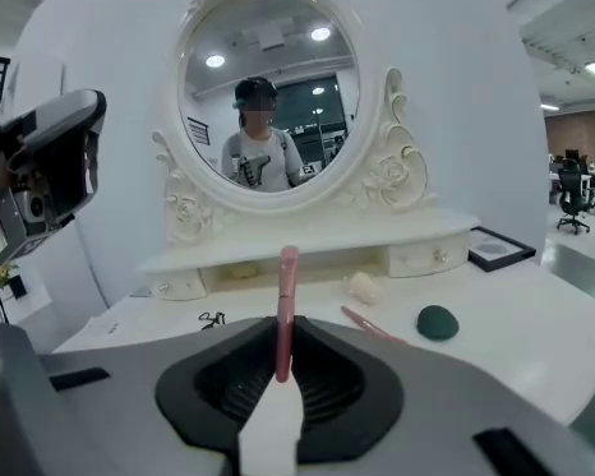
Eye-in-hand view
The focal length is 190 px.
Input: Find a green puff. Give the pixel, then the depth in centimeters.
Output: <437, 320>, 21.0 cm
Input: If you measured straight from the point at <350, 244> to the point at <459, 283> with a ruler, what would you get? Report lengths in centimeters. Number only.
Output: 20.5
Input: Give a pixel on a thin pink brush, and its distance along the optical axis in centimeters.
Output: <365, 323>, 25.0 cm
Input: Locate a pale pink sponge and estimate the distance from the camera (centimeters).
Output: <363, 286>, 30.2 cm
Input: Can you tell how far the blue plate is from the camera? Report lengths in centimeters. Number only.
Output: No blue plate visible
